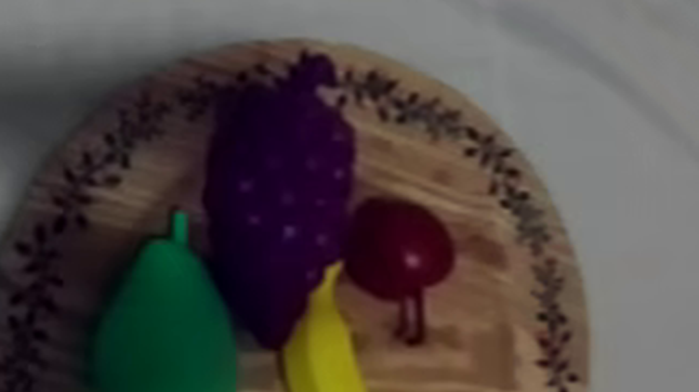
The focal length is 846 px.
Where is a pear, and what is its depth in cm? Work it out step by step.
Pixel: (163, 339)
Endpoints: (90, 362), (223, 305)
Apparent size = √((223 - 90)² + (362 - 305)²) = 145 px
Physical size ≈ 6.0 cm
Depth = focal length · physical size / apparent size = 846 · 6.0 / 145 = 35.0 cm
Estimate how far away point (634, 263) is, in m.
0.451
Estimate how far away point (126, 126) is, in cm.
37.1
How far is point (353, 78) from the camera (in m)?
0.400
